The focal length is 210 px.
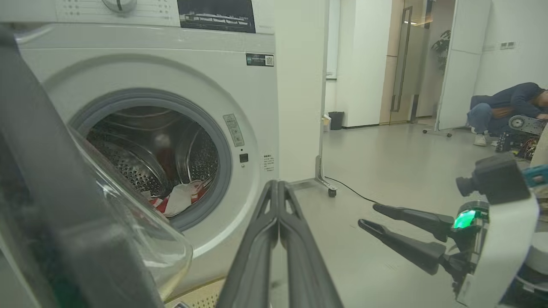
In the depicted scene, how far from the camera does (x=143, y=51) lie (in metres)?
0.362

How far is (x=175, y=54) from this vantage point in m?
0.381

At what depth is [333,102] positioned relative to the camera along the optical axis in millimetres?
3680

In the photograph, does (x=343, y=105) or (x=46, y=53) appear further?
(x=343, y=105)

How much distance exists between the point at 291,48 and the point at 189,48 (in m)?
0.796

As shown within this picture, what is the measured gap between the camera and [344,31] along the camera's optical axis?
10.511ft

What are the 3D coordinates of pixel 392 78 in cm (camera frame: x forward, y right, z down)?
(371.6, 213.7, -157.2)

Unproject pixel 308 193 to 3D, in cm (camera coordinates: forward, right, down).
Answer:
(135.8, 21.9, 18.5)

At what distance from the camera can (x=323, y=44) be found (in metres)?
1.112

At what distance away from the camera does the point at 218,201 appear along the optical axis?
512mm

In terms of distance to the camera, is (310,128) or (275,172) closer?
(275,172)

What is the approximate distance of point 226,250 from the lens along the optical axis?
1.786 ft

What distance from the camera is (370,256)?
826 mm

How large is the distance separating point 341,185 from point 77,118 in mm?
1412

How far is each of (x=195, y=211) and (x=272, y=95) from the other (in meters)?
0.338

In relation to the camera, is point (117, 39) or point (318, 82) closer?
point (117, 39)

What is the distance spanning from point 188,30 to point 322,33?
93.1 centimetres

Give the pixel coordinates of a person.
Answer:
(509, 107)
